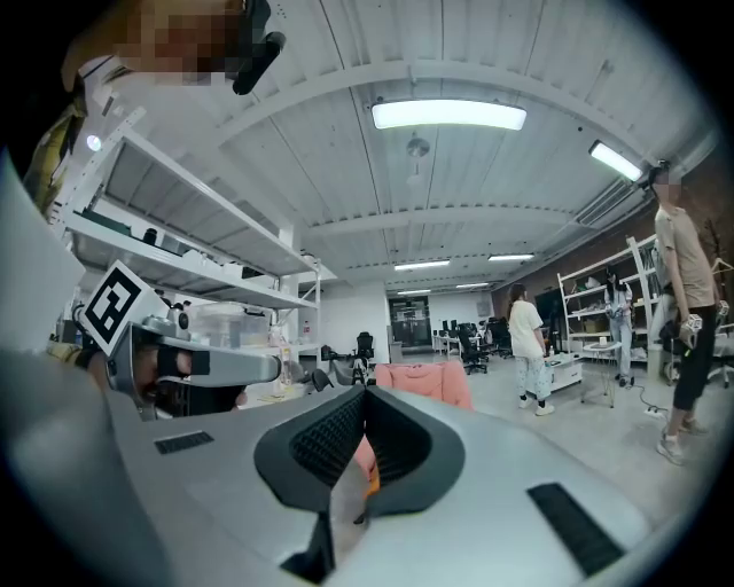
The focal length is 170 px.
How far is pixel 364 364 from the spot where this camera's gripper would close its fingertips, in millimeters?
4723

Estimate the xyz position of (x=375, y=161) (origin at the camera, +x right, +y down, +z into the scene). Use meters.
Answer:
(0.084, -1.528, 1.619)

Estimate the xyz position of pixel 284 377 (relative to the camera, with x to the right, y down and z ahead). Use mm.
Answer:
(-776, 739, 1448)

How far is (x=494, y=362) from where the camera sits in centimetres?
389.7

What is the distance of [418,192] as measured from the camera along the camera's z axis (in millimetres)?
2105

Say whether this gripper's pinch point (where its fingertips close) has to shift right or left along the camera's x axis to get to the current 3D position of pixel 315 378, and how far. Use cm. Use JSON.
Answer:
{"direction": "left", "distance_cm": 43.4}

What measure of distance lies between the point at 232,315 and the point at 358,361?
395.8 centimetres

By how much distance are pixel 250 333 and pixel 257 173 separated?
70.66 inches

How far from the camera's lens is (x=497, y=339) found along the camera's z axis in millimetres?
4678

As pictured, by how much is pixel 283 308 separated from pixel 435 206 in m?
2.602

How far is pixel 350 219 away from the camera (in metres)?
2.631

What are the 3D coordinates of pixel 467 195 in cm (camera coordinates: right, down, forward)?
(144.9, -151.0, 210.3)

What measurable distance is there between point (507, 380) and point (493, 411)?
4.458ft

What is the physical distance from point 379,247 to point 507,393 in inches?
142.14

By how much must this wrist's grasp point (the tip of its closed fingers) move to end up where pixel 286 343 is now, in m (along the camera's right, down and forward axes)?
(-0.642, 0.301, 1.171)

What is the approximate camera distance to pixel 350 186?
198.1 centimetres

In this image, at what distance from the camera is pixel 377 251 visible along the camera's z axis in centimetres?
387.3

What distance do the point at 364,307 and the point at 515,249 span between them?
4.723 m

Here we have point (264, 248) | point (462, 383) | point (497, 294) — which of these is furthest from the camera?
point (497, 294)

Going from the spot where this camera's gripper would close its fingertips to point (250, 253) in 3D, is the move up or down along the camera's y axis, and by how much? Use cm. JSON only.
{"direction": "up", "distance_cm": 47.0}

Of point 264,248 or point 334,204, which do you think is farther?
point 334,204

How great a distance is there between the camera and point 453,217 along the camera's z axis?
237.0cm

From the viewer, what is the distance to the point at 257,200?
5.519 ft

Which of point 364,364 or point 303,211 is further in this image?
point 364,364

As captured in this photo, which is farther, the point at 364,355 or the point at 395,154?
the point at 364,355

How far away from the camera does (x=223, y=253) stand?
1296 mm

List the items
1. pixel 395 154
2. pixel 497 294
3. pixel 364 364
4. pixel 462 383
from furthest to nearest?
pixel 497 294 > pixel 364 364 > pixel 395 154 > pixel 462 383
